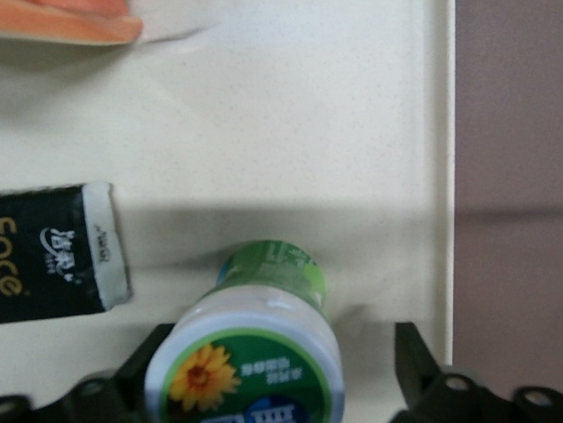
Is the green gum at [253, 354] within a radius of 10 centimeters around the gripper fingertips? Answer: yes
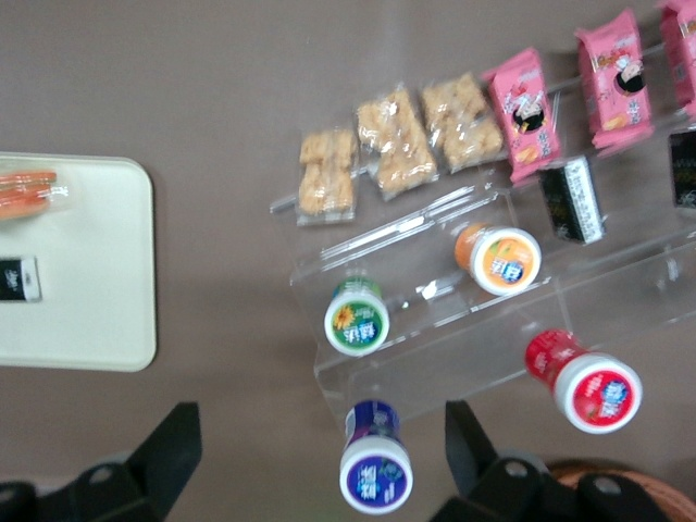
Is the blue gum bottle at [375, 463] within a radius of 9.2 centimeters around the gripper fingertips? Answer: no
